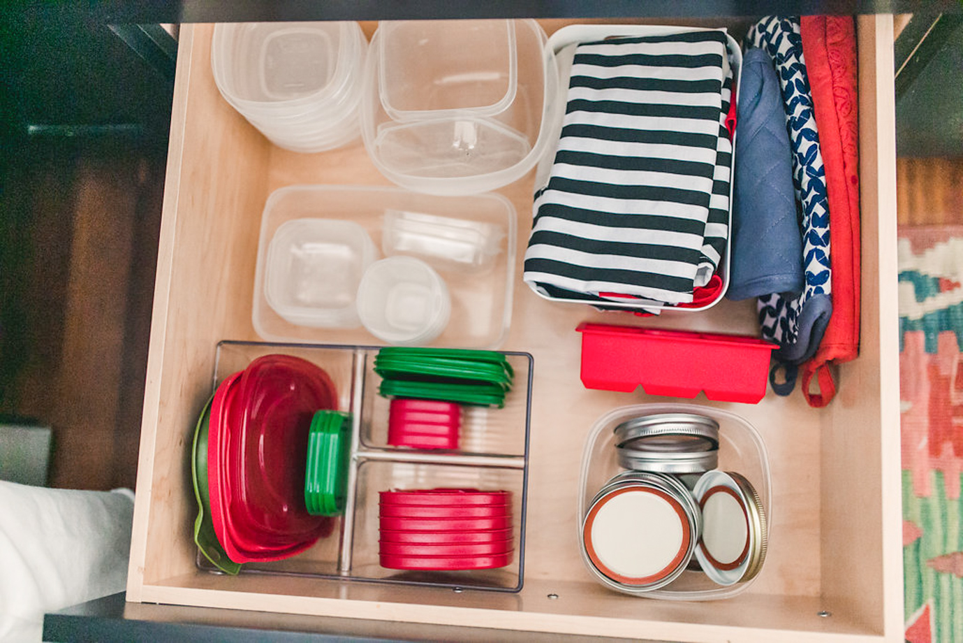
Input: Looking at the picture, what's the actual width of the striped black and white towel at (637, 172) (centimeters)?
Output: 13.6
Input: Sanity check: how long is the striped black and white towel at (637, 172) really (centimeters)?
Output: 21.6
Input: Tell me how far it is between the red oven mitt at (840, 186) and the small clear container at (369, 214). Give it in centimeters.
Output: 40.6
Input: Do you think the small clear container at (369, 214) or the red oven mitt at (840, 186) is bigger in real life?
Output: red oven mitt
